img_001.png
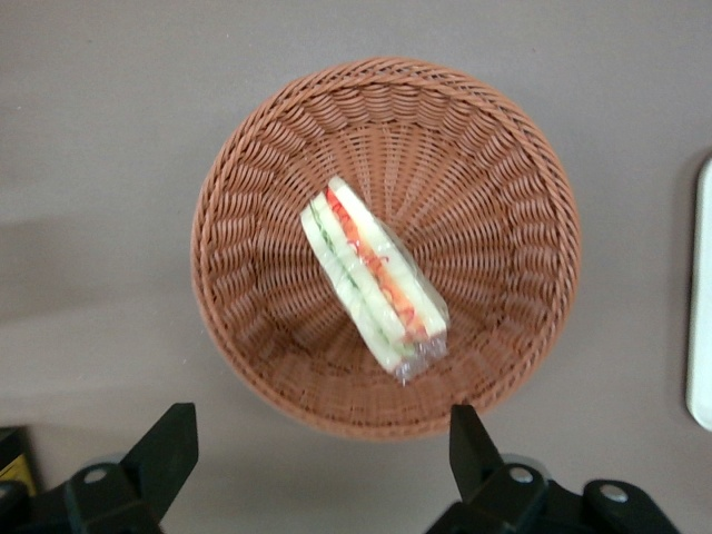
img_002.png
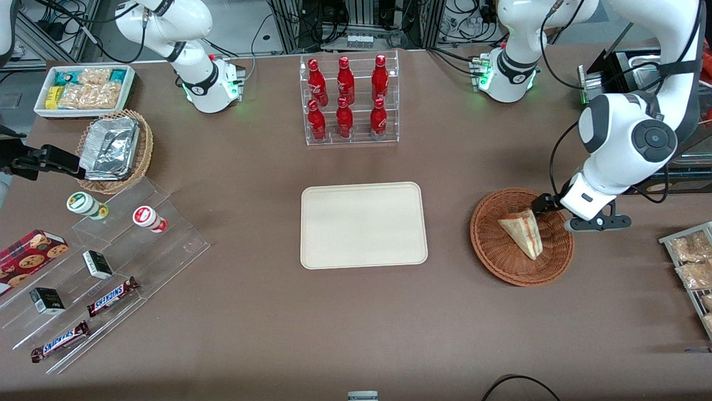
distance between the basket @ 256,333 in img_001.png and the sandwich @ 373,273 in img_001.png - 13.5 cm.
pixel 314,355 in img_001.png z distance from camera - 38.9 cm.
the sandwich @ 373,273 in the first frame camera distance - 28.4 cm.
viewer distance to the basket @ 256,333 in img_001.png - 36.4 cm.
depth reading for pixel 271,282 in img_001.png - 37.3 cm.
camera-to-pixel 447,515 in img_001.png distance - 8.4 cm.
